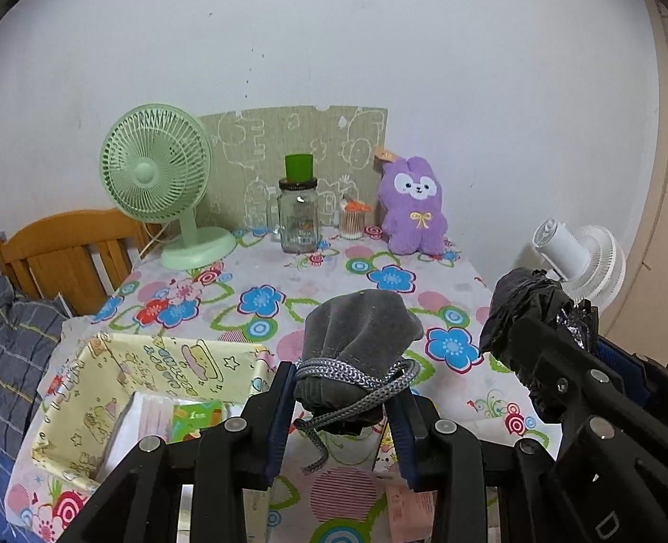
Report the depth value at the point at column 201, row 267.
About 0.529 m.
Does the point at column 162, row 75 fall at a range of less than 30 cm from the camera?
No.
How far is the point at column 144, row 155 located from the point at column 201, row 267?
Looks like 0.246 m.
